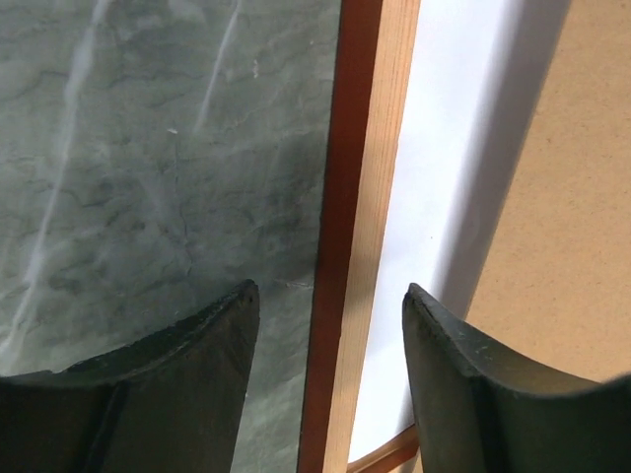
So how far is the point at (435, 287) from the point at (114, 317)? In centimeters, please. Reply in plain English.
The point at (114, 317) lies at a distance from the point at (435, 287) of about 13.6 centimeters.
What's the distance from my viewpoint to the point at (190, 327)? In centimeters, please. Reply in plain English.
The z-distance from the camera to the point at (190, 327) is 10.1 centimeters.
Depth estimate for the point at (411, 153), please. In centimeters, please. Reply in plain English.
Along the camera's viewing axis, the point at (411, 153) is 16.1 centimeters out.
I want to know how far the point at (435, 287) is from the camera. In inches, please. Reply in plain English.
In camera coordinates, the point at (435, 287) has a depth of 7.9 inches.
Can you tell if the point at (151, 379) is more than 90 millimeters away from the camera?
nope
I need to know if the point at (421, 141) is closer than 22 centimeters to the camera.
yep
